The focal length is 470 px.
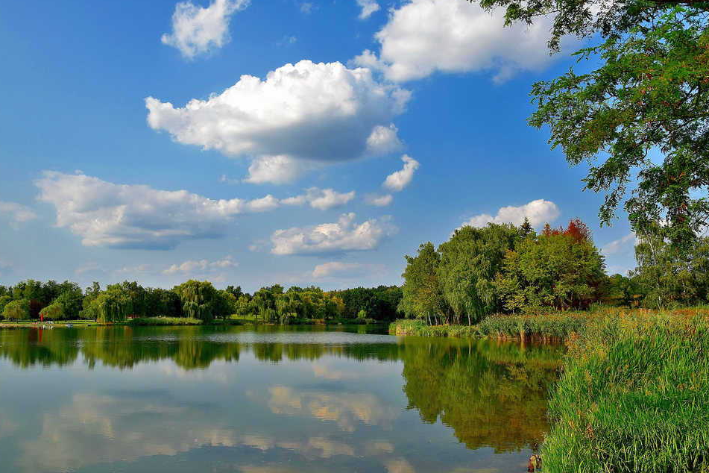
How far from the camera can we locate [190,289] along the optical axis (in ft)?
255

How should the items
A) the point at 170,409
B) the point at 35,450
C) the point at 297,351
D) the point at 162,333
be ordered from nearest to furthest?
the point at 35,450 < the point at 170,409 < the point at 297,351 < the point at 162,333

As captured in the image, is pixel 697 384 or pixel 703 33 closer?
pixel 697 384

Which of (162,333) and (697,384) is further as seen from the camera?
(162,333)

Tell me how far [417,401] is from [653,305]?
38919 mm

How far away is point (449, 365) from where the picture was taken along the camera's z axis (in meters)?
23.4

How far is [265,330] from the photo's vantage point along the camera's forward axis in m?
64.7

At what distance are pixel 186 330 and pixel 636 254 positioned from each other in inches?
2127

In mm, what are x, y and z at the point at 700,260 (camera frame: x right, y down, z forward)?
(31749, 2220, 43512)

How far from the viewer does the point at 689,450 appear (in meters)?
6.67

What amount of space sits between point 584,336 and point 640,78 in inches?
316

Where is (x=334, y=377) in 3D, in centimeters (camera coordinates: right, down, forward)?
(-85, 596, 1981)

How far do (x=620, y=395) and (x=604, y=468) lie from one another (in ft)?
7.53

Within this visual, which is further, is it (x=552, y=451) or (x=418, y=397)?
(x=418, y=397)

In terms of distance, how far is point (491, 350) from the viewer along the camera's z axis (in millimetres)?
30376

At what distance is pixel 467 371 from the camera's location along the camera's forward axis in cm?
2091

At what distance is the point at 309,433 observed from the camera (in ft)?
35.8

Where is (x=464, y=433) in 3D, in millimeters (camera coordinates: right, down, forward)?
(2594, 4623, 11106)

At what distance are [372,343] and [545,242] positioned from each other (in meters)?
18.7

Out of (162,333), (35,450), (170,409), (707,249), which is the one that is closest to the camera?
(35,450)

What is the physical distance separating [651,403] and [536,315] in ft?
106

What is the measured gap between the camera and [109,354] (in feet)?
93.1

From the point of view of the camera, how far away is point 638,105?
11281 millimetres
